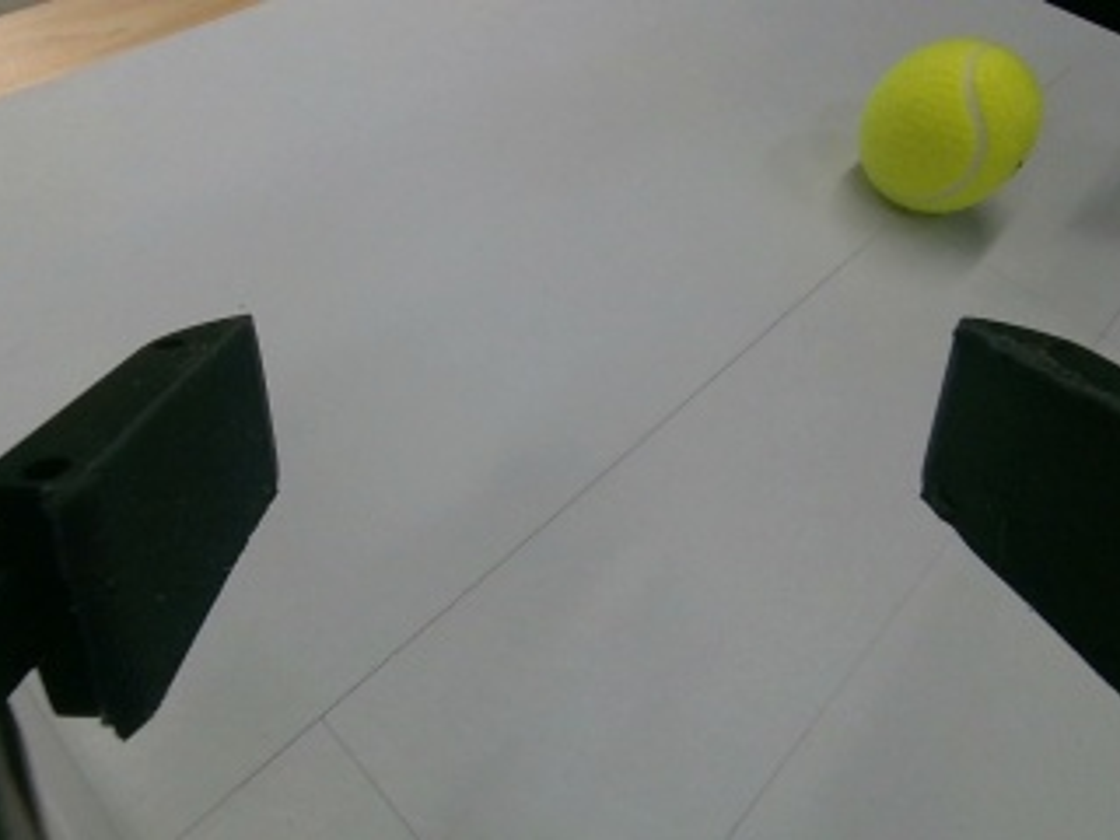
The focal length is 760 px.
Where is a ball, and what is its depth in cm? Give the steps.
Pixel: (946, 120)
Edges: (891, 67), (1005, 181)
Span in the image = sqrt((1005 - 891)**2 + (181 - 67)**2) = 161 px
True span ~ 6.3 cm
Depth = focal length * true span / span in the image = 760 * 6.3 / 161 = 29.7 cm
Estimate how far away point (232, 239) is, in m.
0.282
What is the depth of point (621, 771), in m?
0.191
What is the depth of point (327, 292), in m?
0.272
